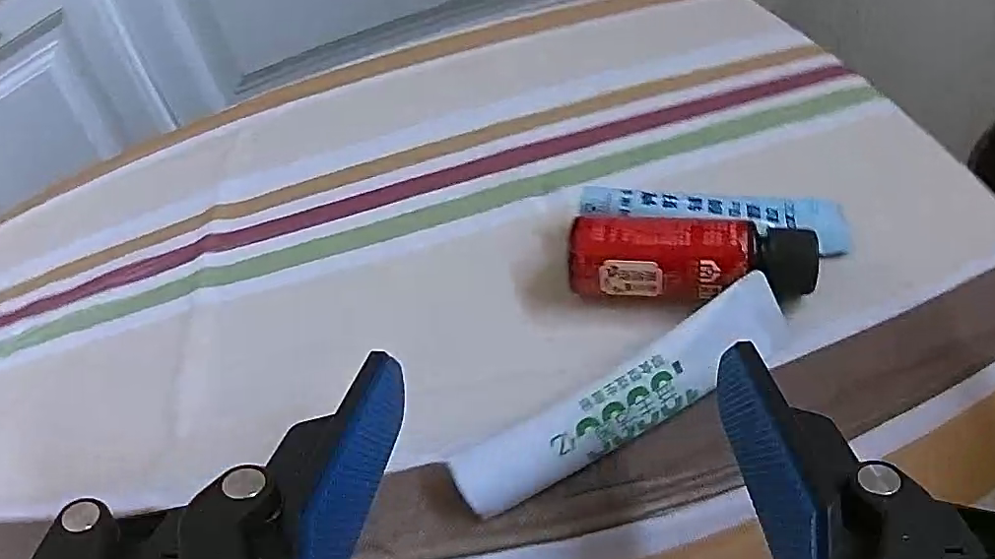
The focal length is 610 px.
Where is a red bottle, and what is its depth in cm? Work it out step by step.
Position in the image: (640, 257)
Edge pixels: (568, 257), (817, 263)
Size in pixels = √((817 − 568)² + (263 − 257)²) = 249 px
Physical size ≈ 7.2 cm
Distance from the camera = focal length × physical size / size in pixels = 610 × 7.2 / 249 = 17.6 cm
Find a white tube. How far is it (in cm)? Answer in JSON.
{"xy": [668, 377], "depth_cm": 14.4}
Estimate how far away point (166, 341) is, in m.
0.190
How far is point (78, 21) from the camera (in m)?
0.446
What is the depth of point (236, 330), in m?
0.191
